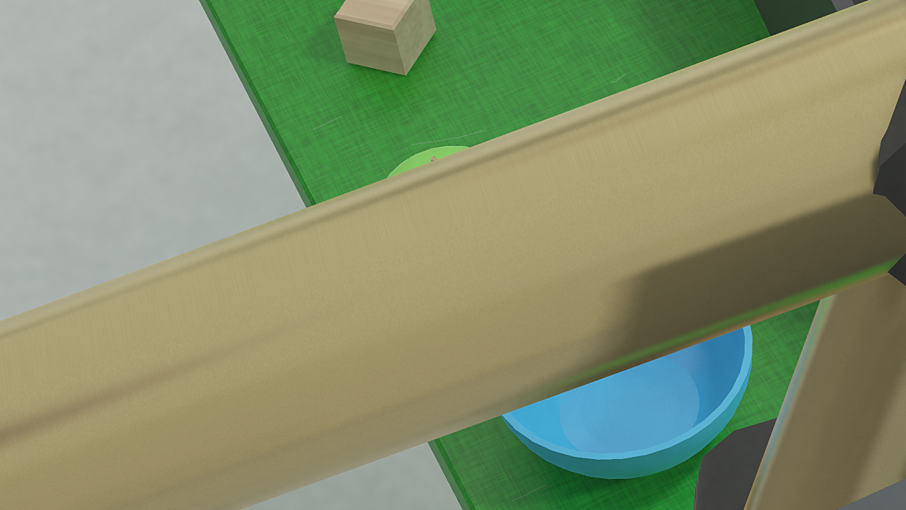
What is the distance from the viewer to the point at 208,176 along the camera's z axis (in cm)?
249.5

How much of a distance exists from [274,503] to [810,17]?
4.120ft

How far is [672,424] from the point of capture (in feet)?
3.25

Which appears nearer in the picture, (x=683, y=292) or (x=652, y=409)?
(x=683, y=292)

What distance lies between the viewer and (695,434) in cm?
93.8

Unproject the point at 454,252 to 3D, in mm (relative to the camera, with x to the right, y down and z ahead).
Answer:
(0, -1, 505)

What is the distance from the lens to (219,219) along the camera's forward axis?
2450 millimetres

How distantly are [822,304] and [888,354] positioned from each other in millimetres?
33

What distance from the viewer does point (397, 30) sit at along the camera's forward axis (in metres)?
1.14

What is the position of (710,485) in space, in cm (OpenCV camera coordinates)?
(7.6, 6.8, 70.5)

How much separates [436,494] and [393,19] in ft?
3.53

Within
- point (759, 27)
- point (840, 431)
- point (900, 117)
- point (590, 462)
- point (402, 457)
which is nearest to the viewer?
point (900, 117)

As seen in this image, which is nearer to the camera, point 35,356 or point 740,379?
point 35,356

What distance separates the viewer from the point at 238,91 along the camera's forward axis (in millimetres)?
2573

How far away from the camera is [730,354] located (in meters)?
0.99

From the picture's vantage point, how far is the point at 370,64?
1169 mm

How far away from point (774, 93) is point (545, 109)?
24.76 inches
